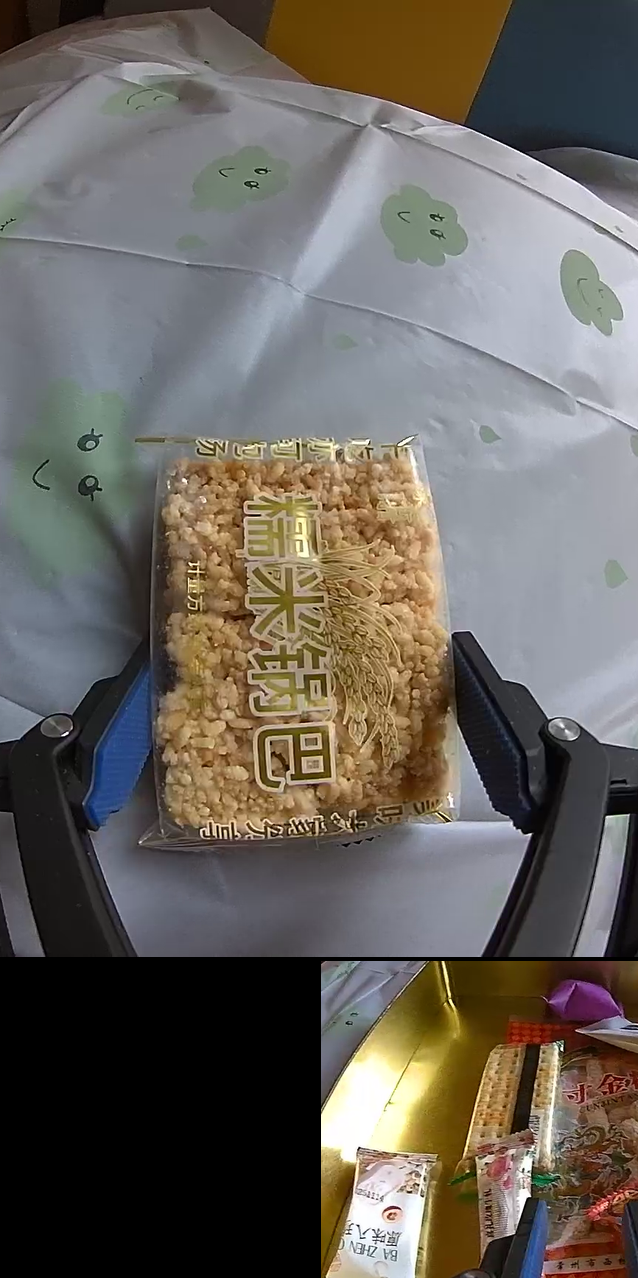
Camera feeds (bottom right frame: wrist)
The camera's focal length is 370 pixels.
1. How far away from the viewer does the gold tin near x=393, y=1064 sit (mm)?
around 258 mm
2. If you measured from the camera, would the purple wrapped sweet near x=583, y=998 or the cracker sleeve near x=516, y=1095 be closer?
the cracker sleeve
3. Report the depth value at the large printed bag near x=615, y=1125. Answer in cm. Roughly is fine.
around 19 cm
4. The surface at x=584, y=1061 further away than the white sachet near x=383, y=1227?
yes
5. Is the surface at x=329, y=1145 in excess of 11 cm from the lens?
yes
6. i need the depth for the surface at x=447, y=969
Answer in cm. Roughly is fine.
around 30 cm
